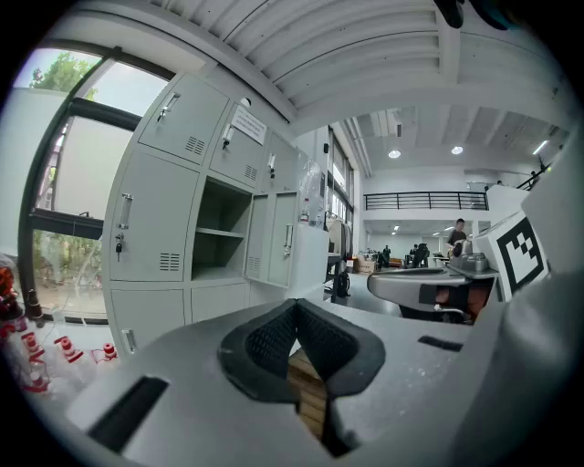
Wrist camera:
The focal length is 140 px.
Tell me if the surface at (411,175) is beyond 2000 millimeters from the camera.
yes
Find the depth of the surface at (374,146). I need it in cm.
491.6 centimeters
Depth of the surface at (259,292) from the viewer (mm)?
711 millimeters
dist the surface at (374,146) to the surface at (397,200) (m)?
2.675 meters
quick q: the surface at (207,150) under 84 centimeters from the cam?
yes
